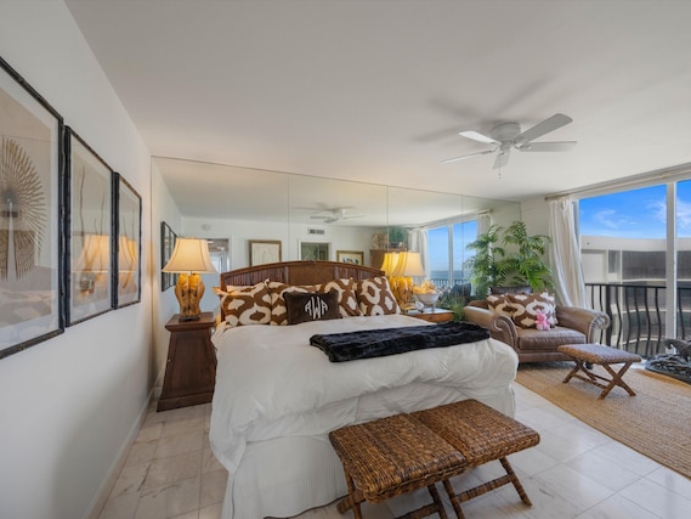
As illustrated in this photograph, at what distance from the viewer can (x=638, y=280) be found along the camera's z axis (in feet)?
13.1

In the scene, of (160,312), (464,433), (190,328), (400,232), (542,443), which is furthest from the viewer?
(400,232)

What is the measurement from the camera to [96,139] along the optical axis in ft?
5.49

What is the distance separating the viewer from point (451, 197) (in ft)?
15.1

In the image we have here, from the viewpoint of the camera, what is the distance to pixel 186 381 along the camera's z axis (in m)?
2.75

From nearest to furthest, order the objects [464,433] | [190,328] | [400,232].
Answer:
[464,433] → [190,328] → [400,232]

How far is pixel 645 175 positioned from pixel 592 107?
7.81ft

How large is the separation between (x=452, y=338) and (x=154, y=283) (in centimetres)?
277

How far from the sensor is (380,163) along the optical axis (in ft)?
10.6

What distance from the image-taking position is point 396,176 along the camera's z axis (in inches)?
147

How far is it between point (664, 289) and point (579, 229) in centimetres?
125

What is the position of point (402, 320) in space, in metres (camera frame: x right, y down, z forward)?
(0.52, 0.54, 2.64)

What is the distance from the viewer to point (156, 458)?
6.60 ft

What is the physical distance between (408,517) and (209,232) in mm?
3200

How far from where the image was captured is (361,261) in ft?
12.9

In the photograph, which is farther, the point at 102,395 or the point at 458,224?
the point at 458,224

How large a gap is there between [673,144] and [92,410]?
4780mm

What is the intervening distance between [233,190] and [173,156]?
678 mm

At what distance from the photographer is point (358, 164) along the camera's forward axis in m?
3.29

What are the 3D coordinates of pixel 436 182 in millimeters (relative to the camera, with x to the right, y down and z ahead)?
(1241, -1034, 3981)

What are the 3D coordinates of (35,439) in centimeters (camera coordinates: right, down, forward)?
(-107, 63, 110)

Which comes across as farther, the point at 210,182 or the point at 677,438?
the point at 210,182
